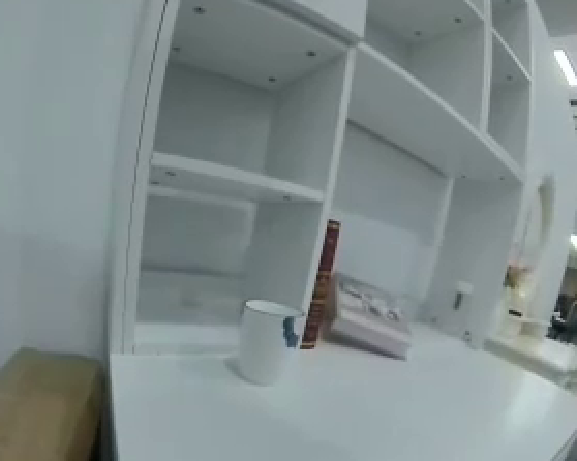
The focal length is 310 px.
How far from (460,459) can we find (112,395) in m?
0.39

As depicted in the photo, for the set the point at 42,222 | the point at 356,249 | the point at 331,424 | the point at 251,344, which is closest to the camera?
the point at 331,424

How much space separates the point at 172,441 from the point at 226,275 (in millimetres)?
483

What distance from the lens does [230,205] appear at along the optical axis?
0.68m

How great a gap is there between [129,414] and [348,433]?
0.747 feet

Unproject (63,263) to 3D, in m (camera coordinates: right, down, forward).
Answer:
(-0.432, 0.040, 0.516)

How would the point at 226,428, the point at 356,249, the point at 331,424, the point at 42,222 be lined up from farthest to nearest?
the point at 356,249 → the point at 42,222 → the point at 331,424 → the point at 226,428

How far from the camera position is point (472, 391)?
19.13 inches

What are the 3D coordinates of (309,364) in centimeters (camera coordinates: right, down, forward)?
(3.7, 20.5, 45.5)

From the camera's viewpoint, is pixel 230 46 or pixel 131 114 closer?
pixel 131 114

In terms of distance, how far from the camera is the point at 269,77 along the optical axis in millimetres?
633

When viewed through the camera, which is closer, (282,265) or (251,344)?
(251,344)

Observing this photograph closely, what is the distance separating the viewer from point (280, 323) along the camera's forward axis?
340mm

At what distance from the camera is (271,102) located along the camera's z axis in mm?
708

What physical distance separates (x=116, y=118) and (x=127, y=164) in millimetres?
284

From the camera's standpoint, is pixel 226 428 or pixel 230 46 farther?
pixel 230 46

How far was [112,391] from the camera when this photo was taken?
0.26 m

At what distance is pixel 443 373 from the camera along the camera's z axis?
0.56 meters

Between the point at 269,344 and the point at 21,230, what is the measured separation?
1.700ft

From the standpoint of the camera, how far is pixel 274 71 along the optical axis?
1.993ft

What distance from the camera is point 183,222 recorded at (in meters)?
0.63

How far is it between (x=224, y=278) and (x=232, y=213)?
14.1 centimetres

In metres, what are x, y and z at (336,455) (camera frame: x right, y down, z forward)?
(0.052, 0.202, 0.238)
